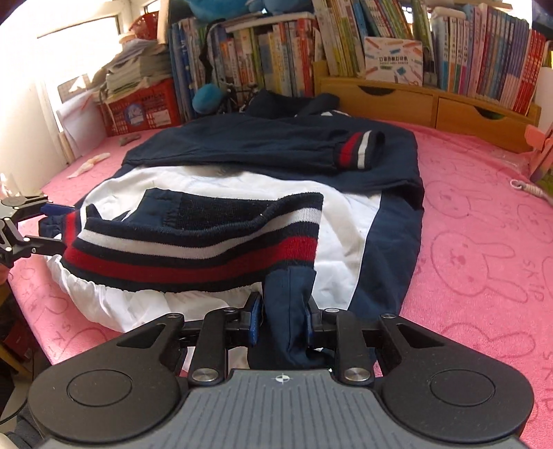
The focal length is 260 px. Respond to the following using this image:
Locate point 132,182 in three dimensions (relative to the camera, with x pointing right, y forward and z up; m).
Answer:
(-0.207, 0.309, 0.078)

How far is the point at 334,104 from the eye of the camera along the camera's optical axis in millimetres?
415

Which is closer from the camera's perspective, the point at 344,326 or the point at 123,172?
the point at 344,326

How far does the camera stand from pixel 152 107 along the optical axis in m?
0.577

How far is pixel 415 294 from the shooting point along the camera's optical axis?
16.5 cm

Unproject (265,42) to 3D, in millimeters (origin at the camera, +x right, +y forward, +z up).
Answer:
(-39, 458, 439)

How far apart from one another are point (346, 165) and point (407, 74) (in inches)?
11.22

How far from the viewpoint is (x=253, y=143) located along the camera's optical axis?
0.342 m

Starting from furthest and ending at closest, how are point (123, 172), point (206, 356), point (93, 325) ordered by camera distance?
point (123, 172), point (93, 325), point (206, 356)

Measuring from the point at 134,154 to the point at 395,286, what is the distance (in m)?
0.439

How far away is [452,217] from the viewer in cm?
22.4

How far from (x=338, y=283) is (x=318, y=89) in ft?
1.449

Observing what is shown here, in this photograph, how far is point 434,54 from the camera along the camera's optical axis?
0.338 meters

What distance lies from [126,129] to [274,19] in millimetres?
547

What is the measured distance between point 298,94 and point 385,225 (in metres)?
0.440

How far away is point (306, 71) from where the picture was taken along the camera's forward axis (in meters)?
0.437

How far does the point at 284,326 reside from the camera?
98mm

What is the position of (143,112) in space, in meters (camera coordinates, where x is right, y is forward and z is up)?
(-0.392, 0.595, 0.356)

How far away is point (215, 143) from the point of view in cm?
35.2

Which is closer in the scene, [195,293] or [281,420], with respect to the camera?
[281,420]

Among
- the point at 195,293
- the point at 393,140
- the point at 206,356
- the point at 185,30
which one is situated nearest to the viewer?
the point at 206,356

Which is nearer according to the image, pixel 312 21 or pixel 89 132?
pixel 312 21

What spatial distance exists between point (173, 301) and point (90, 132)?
0.832m
